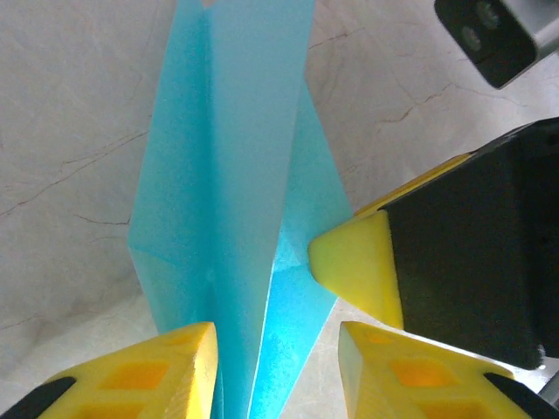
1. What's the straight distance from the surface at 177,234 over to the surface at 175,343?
51 millimetres.
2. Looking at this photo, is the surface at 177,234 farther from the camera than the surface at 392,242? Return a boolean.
True
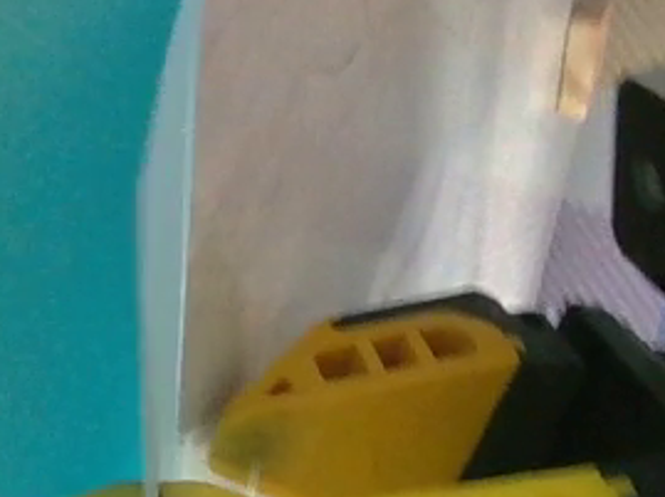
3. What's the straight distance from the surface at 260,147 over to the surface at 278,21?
25 millimetres.
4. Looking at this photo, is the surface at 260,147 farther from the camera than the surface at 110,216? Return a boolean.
True
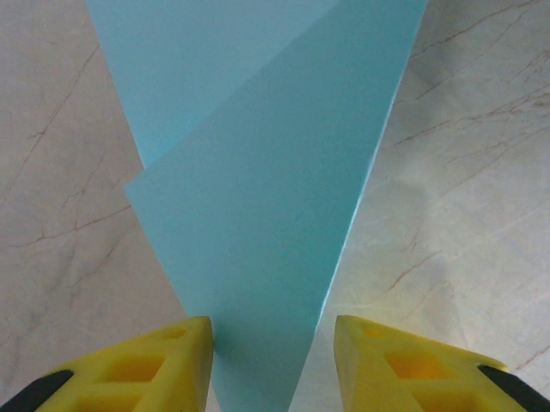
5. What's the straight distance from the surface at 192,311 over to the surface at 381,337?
64 millimetres.
